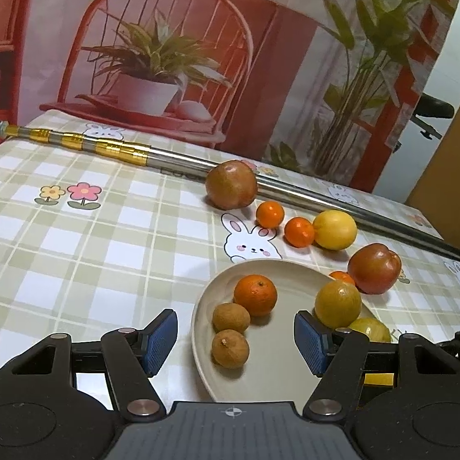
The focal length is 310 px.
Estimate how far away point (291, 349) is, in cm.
25.5
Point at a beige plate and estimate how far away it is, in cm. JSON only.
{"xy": [275, 371], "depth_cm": 23.3}
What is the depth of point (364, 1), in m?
0.533
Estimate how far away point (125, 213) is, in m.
0.329
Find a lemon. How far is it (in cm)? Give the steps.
Pixel: (334, 227)
Opposite edges: (332, 209), (338, 250)
Size in pixels = √((338 - 332)² + (250 - 209)²) = 41 px
True size ≈ 5.4 cm
Distance from the camera = focal length × true size / size in pixels = 310 × 5.4 / 41 = 40.8 cm
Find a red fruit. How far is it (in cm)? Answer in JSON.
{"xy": [374, 267], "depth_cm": 33.7}
